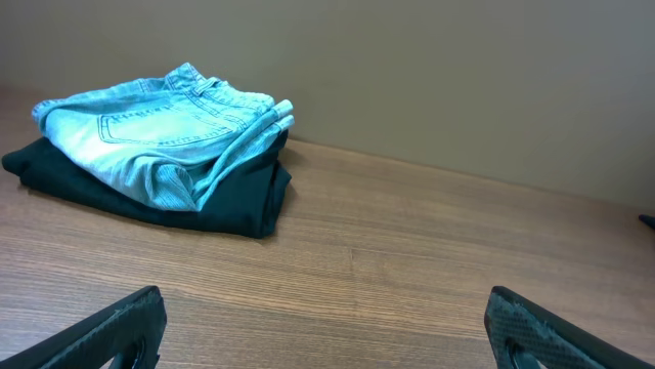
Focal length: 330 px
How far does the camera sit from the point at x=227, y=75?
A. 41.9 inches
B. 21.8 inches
B.
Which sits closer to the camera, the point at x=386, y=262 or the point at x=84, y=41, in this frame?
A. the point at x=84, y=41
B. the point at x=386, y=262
B.
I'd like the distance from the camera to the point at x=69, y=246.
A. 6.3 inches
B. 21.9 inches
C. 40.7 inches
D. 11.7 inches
D.
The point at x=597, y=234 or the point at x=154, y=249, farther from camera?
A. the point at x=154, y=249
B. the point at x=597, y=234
B.
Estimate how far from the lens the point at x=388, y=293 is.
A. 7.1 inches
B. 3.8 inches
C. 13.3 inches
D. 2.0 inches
C.
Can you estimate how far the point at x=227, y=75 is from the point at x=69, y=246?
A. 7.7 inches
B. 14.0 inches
B.
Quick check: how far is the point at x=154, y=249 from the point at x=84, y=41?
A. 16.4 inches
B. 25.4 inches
A.
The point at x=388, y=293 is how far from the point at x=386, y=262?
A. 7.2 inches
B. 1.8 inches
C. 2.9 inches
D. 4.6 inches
B.
